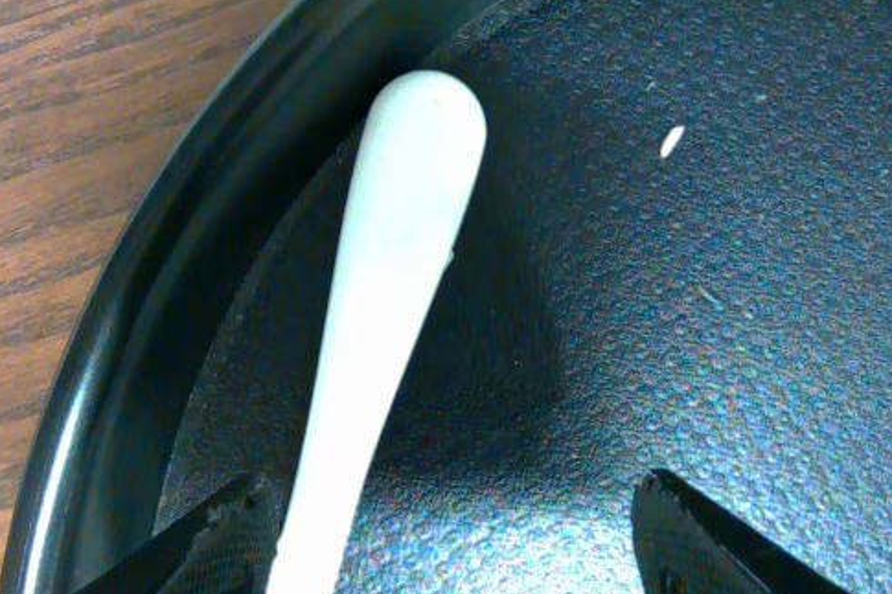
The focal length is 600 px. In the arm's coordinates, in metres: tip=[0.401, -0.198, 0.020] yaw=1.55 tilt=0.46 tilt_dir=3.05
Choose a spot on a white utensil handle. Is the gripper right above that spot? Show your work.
White utensil handle: pixel (422, 146)
Where the gripper would land: (447, 462)
Error right in the image: about -0.005 m
Error up in the image: about 0.060 m
Image right, in the arm's axes = (cos(yaw), sin(yaw)) = (cos(1.55), sin(1.55)) = (0.021, 1.000)
Image up, in the arm's axes = (-sin(yaw), cos(yaw)) = (-1.000, 0.021)
Move = error right * image right + error up * image up = -0.005 * (0.021, 1.000) + 0.060 * (-1.000, 0.021) = (-0.060, -0.004) m
Target = tip + move = (0.401, -0.198) + (-0.060, -0.004) = (0.341, -0.202) m
Length of the move = sqrt((-0.060)^2 + (-0.004)^2) = 0.060 m
Lined up (within 0.02 m)? 0.060 >= 0.02, so no
